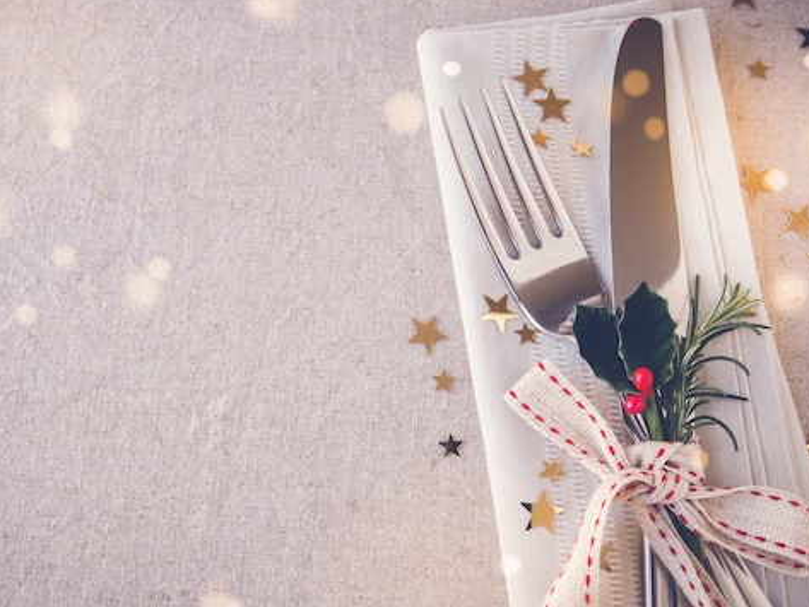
1. How far is the knife at x=643, y=175 from where the picture was taken? (Unit: inches) Number only.
10.8
2. Can you estimate how far the rosemary sprig at x=696, y=358 is from the silver cutlery at x=525, y=223? (Unit: inches) Number only.
2.7
3. What would you say the width of the knife at x=643, y=175 is? (Unit: inches) Number only.
0.7
4. If you measured the fork tine at x=537, y=166 with a tape, what would you get along its longest side? (Unit: inches) Number only.
2.1
5. will need to grip the silver cutlery at x=525, y=223, how wide is it
(Unit: inches) Number only.
1.1
6. How far does the fork tine at x=537, y=166 sit from the knife at x=643, y=175? (Unit: inches) Number only.
1.3
